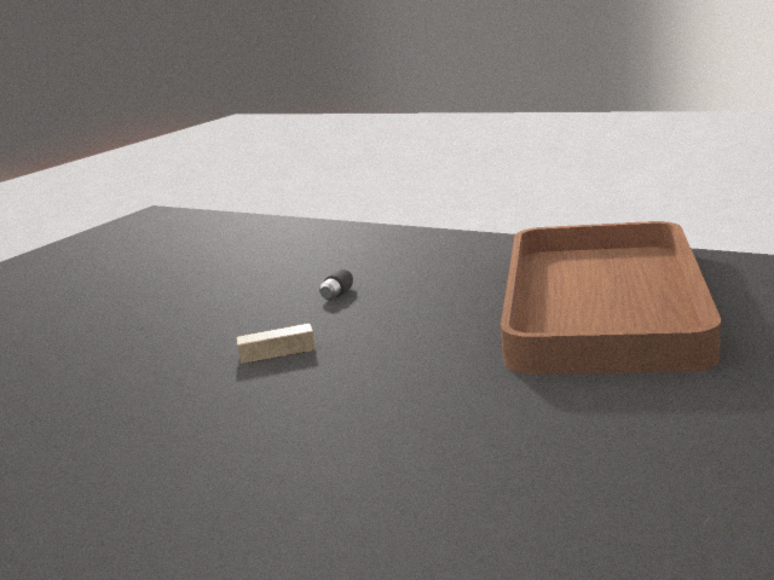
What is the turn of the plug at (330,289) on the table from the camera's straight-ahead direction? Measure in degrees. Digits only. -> 28
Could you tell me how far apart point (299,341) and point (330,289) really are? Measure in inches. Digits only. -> 3.9
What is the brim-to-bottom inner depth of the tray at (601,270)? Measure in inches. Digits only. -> 0.9
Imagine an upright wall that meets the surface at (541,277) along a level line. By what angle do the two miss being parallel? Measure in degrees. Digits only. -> 90
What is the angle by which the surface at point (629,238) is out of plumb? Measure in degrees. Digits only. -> 0
